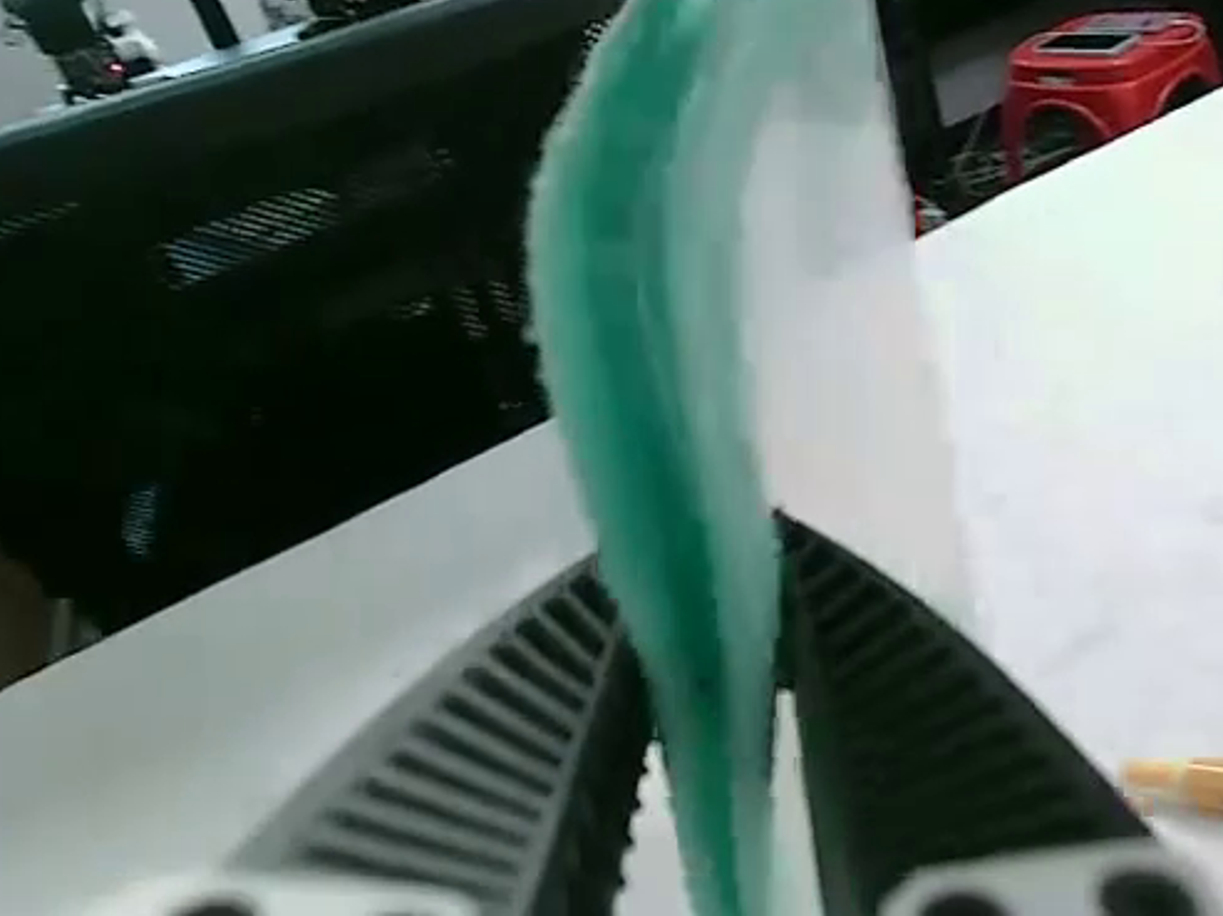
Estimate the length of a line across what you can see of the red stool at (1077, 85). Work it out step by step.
True size: about 33.2 cm
Endpoints: (1003, 120), (1205, 26)
Size in the image = sqrt((1205 - 1003)^2 + (120 - 26)^2) = 223 px
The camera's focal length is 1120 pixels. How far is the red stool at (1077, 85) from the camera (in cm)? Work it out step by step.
Distance from the camera = focal length * true size / size in the image = 1120 * 33.2 / 223 = 166.7 cm
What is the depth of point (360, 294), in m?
0.497
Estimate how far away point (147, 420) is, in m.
0.491
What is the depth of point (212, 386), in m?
0.492
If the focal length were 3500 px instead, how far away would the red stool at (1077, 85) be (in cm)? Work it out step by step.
Distance from the camera = focal length * true size / size in the image = 3500 * 33.2 / 223 = 521.1 cm
